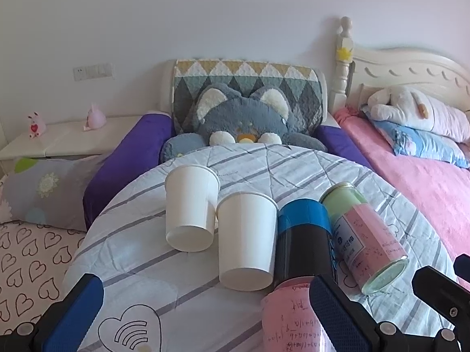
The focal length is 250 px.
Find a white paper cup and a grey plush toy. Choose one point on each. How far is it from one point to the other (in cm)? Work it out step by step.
White paper cup: at (247, 215), depth ≈ 24.7 cm
Grey plush toy: at (222, 117), depth ≈ 90.6 cm
Gap in the image plane ≈ 34.1 cm
Depth gap = 90.6 - 24.7 = 65.9 cm
Straight-line distance = √(gap in the image plane² + depth gap²) = √(34.1² + 65.9²) = 74.2 cm
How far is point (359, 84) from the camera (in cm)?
98.5
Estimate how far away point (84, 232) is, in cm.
88.8
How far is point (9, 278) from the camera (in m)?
0.70
